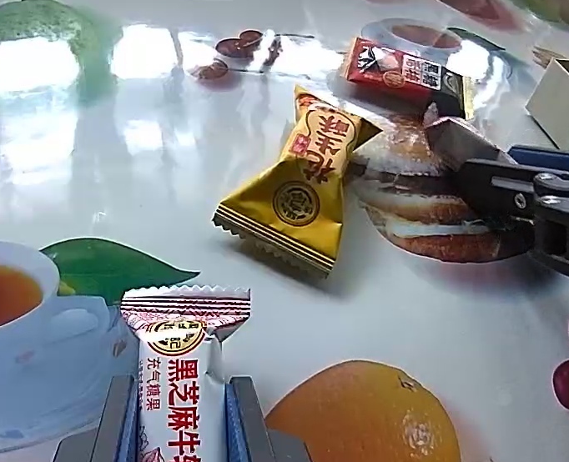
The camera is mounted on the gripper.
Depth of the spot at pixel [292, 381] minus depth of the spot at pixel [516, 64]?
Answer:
Roughly -173 mm
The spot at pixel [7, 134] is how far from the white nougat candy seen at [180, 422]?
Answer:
Roughly 130 mm
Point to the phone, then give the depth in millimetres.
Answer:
No phone visible
